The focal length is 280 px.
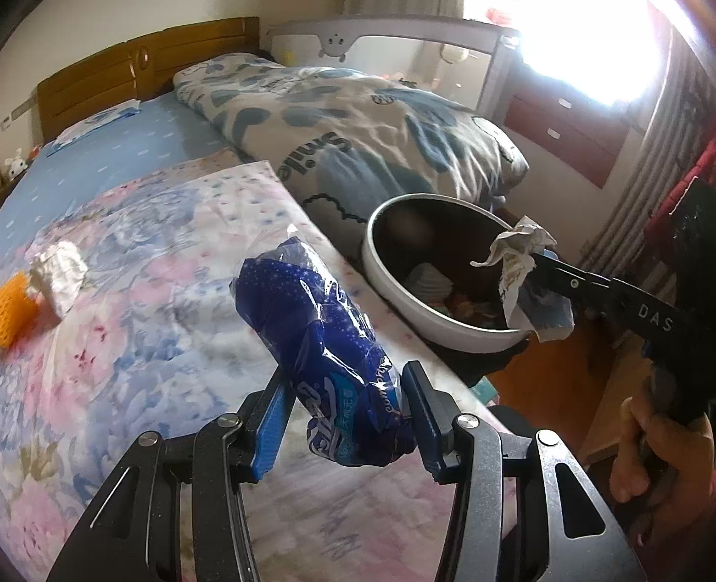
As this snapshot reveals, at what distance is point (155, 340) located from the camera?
17.6 cm

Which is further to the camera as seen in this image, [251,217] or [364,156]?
[364,156]

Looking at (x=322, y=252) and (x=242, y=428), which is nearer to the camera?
(x=242, y=428)

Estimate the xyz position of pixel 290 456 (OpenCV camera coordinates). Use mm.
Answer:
(-39, 97, 142)

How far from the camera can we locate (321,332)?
4.17 inches

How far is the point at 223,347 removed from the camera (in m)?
0.183

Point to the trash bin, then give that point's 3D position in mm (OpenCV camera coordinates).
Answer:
[397,288], at (31, -2, 218)

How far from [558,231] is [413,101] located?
1.227 m

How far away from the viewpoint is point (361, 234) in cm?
40.9

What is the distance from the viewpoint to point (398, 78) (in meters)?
0.874

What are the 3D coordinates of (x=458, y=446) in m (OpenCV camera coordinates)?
(0.030, 0.046, 0.071)

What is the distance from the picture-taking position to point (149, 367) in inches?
6.33

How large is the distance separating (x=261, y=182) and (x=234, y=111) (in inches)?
19.45

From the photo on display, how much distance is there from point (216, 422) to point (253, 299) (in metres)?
0.054

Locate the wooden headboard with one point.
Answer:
(131, 69)

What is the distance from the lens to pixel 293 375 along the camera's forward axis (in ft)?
0.344

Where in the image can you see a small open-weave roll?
(13,310)

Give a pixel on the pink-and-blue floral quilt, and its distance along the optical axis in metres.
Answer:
[145, 288], 0.205 metres

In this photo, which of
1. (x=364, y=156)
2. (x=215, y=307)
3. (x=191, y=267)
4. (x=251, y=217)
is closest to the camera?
(x=215, y=307)

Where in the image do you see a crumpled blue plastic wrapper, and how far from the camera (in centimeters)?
[328, 335], 10.7 centimeters

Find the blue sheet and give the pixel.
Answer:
[117,155]

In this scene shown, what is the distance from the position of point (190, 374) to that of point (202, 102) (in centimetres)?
115.6

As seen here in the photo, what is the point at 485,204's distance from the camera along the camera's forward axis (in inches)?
26.33
